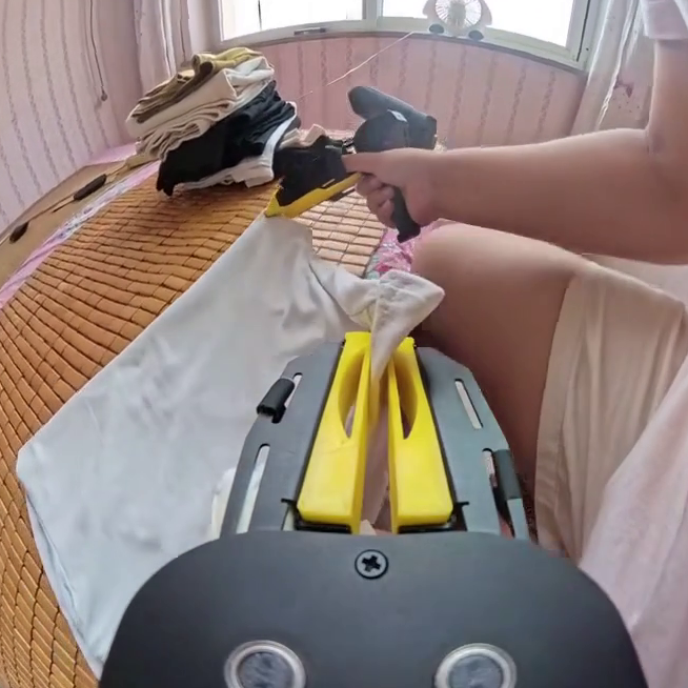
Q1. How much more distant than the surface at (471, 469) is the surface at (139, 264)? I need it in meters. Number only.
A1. 0.425

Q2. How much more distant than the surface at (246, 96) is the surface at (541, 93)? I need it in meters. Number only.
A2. 0.356

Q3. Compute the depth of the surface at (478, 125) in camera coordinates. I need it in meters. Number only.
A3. 1.150

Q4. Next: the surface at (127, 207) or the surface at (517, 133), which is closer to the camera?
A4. surface at (127, 207)

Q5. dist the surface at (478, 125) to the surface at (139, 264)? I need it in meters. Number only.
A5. 1.569

